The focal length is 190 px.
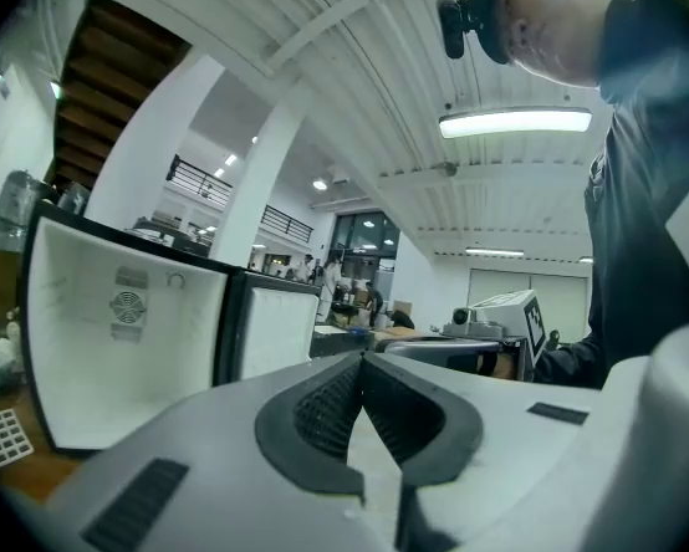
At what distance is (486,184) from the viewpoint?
5.944 feet

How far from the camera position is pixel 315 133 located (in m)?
1.535

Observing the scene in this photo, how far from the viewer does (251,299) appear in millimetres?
402

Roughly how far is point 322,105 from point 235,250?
1.565 metres

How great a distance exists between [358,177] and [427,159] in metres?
0.849

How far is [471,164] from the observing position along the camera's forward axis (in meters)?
1.617

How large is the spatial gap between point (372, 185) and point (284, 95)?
1.446 metres

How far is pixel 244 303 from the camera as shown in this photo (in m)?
0.381

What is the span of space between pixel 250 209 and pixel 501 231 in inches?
147.38

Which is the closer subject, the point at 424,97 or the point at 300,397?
the point at 300,397

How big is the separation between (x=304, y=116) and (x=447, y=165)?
1.347 metres

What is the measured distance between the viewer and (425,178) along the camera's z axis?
1969 mm

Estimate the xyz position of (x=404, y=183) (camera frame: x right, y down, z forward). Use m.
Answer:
(0.769, -1.193, 2.171)

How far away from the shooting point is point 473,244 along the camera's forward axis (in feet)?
11.095

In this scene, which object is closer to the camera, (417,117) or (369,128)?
(417,117)

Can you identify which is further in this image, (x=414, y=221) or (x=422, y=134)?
(x=414, y=221)

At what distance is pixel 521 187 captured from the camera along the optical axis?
1584mm

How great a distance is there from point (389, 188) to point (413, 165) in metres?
0.443

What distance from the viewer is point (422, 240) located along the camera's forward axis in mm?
3942

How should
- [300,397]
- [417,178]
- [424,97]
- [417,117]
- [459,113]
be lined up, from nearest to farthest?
[300,397] → [459,113] → [424,97] → [417,117] → [417,178]

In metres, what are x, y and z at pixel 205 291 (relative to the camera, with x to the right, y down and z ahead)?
(-0.331, 0.041, 0.399)

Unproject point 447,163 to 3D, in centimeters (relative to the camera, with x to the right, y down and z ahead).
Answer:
(91.5, -100.8, 137.5)

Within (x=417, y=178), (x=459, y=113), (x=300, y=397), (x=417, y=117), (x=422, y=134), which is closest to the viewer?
(x=300, y=397)
